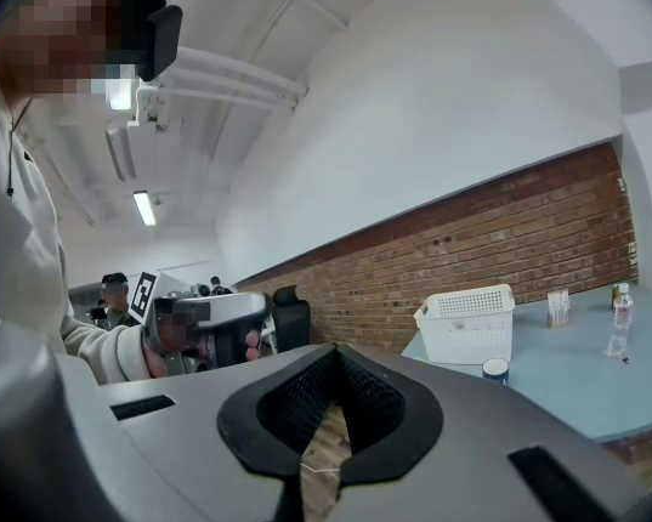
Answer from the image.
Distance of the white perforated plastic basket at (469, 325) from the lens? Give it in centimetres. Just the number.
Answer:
49.2
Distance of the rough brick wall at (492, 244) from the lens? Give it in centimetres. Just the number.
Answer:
74.7
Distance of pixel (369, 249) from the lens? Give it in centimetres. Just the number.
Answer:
133.2
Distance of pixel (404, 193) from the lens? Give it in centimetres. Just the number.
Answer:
93.5
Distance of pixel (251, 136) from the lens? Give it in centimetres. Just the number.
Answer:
205.7
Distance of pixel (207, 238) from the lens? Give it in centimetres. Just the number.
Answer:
408.7
